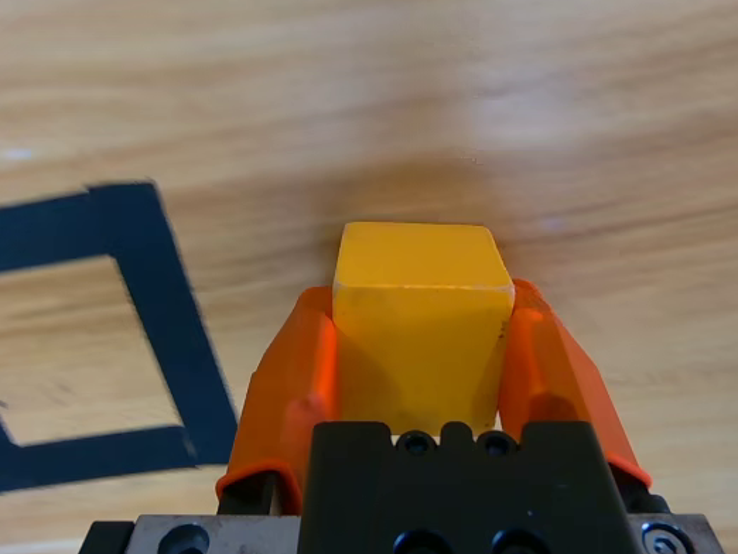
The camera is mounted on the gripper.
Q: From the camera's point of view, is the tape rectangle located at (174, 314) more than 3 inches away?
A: Yes.
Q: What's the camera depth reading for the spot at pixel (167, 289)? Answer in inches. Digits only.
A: 6.6
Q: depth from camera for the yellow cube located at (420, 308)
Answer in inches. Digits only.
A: 4.8
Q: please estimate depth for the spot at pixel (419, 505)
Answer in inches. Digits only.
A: 2.8
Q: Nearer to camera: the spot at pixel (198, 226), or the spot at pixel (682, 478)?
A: spot at pixel (198, 226)
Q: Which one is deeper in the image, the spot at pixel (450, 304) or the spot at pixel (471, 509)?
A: spot at pixel (450, 304)
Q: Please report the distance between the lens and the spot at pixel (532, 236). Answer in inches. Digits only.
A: 6.0
